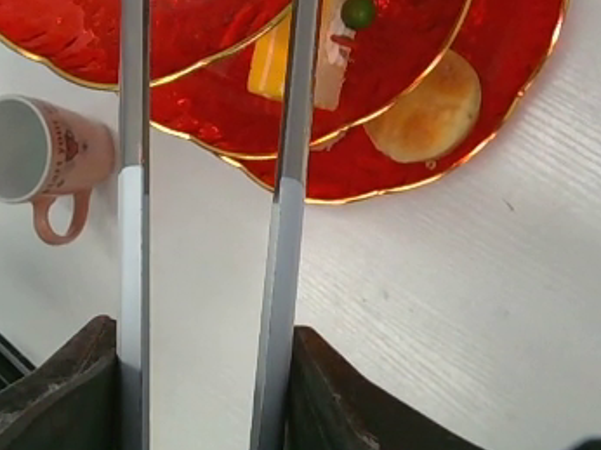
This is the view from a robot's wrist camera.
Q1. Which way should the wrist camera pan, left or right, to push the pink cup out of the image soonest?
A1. right

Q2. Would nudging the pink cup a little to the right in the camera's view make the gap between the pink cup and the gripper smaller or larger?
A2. smaller

